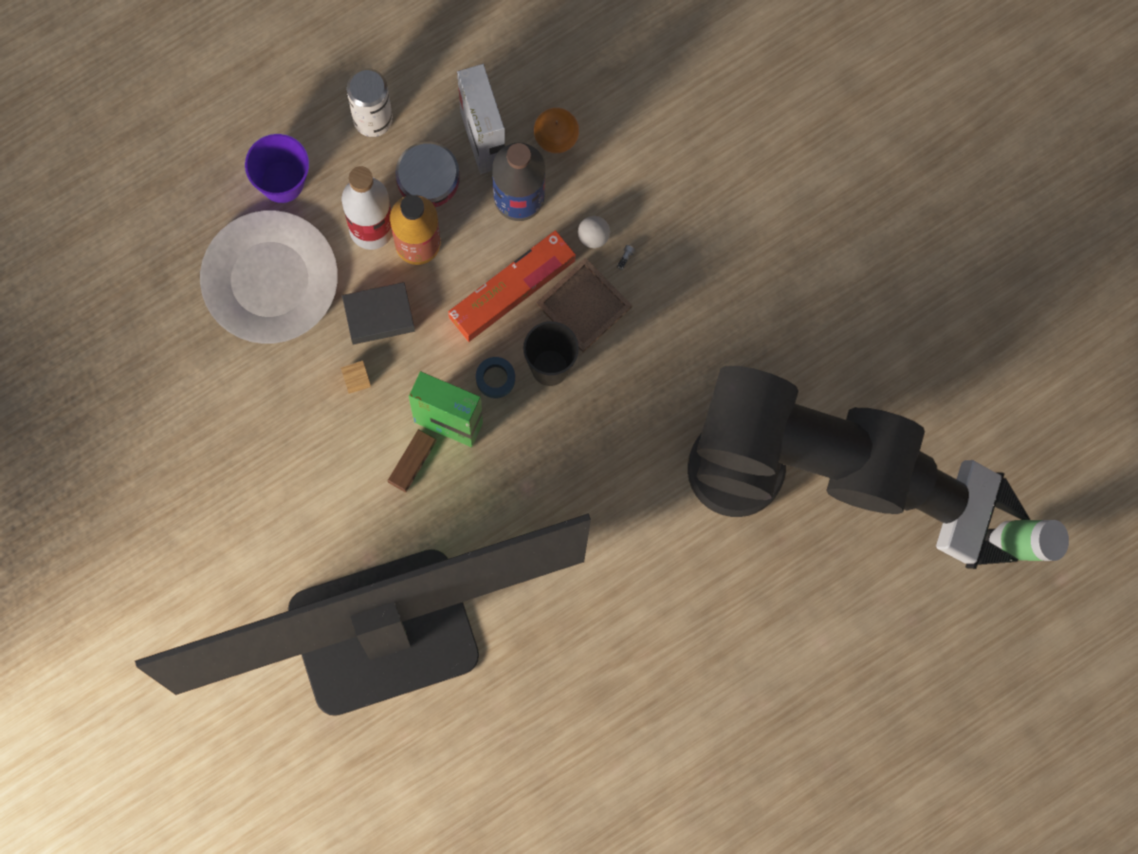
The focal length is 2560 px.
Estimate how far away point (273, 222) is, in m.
3.426
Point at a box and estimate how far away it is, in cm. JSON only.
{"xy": [446, 409], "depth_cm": 322.2}
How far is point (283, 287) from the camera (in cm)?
341.8
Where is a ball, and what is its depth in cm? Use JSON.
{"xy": [594, 232], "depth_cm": 340.1}
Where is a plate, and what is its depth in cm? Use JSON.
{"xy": [268, 277], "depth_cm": 342.1}
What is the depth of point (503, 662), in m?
3.328
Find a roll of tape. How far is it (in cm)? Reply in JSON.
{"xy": [491, 364], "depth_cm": 338.7}
